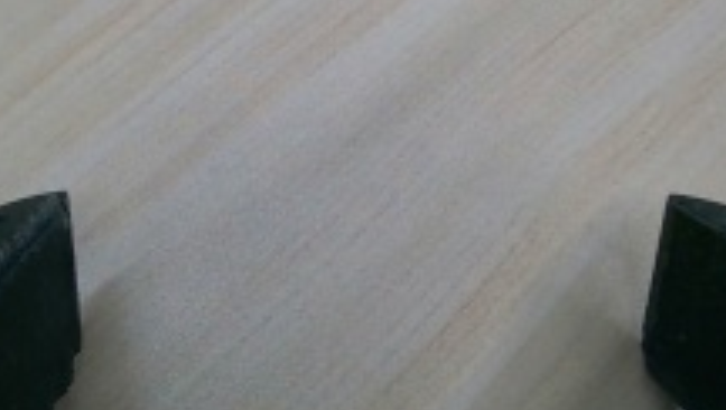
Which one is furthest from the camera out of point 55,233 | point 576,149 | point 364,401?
point 576,149

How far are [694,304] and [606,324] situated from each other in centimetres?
2.8

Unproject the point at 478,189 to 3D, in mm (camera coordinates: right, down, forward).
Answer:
(19, -3, 122)

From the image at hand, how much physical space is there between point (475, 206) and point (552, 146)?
1.8 centimetres

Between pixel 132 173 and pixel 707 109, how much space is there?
0.100m

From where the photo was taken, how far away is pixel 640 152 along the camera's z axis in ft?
0.417

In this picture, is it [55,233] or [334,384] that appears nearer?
[55,233]

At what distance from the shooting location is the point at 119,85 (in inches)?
4.93

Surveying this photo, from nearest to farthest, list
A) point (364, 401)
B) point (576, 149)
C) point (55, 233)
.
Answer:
point (55, 233) < point (364, 401) < point (576, 149)

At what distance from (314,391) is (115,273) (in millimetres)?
36

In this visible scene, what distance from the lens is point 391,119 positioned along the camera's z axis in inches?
4.97

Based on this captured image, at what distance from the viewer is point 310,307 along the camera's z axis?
112 mm

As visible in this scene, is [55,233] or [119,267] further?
[119,267]

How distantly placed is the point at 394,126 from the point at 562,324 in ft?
0.137

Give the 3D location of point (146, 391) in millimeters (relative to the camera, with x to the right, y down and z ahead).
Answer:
(-32, 27, 104)

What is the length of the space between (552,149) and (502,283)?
2.6 centimetres

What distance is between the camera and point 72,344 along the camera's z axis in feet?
0.304

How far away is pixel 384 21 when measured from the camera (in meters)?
0.135

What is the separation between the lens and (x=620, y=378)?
0.364 ft

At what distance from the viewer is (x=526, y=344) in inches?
4.40

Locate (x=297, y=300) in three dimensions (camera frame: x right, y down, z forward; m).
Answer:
(-0.010, 0.015, 0.112)

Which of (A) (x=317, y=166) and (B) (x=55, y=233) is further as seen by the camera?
(A) (x=317, y=166)

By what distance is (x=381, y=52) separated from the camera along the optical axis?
132 millimetres
